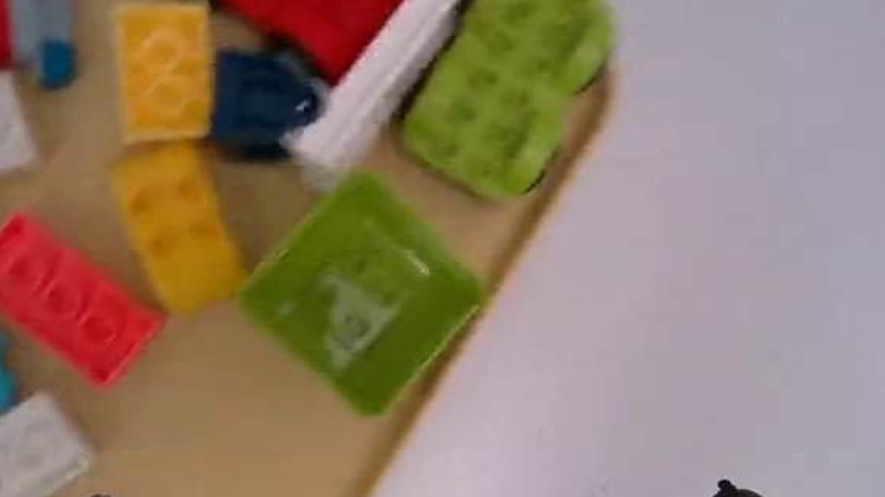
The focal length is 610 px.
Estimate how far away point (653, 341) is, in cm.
28.1
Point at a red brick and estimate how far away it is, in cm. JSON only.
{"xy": [61, 295], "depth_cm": 22.3}
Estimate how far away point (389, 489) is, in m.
0.258
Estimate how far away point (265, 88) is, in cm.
21.6
